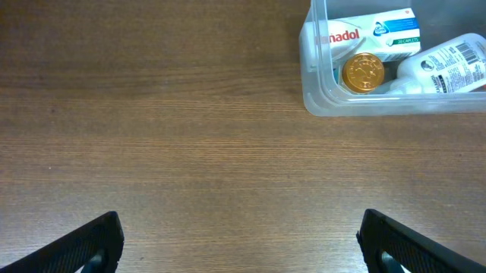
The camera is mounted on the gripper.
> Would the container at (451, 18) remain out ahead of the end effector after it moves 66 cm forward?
no
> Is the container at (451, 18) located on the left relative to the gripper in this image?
no
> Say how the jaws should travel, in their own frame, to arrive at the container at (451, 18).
right 26.3 cm, then up 7.1 cm, then forward 27.4 cm
